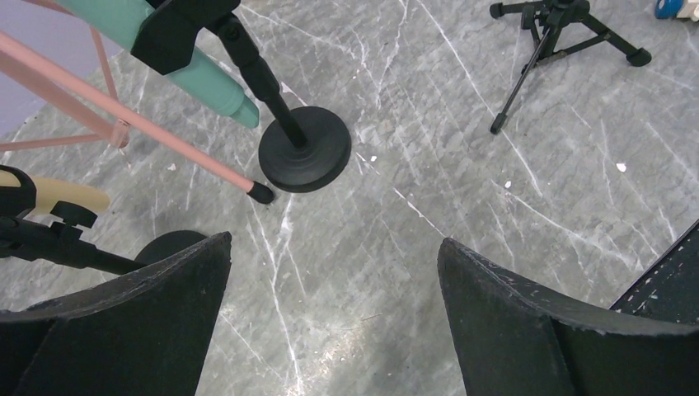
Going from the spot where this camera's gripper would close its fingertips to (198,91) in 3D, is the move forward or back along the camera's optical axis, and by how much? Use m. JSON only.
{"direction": "forward", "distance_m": 0.125}

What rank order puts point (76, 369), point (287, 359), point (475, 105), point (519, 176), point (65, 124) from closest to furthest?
point (76, 369)
point (287, 359)
point (519, 176)
point (475, 105)
point (65, 124)

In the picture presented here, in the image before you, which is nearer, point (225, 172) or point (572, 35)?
point (225, 172)

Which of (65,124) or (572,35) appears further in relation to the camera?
(65,124)

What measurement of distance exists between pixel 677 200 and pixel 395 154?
0.264m

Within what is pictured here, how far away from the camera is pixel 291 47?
49.4cm

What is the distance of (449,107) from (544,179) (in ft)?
0.420

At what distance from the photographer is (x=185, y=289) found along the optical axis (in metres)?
0.106

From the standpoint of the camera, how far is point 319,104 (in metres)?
0.445

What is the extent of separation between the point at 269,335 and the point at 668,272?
0.360 meters

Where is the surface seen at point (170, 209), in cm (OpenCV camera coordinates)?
(-21.6, 1.2, 42.9)

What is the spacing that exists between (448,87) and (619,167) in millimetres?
191

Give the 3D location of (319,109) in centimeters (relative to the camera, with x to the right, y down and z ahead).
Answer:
(-3.5, -10.9, 42.6)

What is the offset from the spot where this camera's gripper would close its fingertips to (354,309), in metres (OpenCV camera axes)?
(0.011, 0.087, 0.192)

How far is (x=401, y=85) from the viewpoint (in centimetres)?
43.1

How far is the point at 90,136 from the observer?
0.441m

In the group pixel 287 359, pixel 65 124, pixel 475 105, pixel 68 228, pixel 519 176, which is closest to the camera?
pixel 68 228

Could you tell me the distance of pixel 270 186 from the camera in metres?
0.413

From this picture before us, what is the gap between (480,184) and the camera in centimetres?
36.4

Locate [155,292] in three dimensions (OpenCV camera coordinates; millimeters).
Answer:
(-49, 23, 89)

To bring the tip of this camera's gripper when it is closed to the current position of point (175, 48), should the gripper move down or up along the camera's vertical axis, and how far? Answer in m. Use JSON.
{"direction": "up", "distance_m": 0.119}

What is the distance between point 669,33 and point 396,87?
301 millimetres

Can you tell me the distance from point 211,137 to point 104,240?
180 mm

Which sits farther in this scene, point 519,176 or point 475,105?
point 475,105

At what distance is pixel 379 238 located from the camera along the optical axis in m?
0.363

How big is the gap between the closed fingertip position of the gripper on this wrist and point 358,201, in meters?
0.235

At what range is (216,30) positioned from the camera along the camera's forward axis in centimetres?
25.4
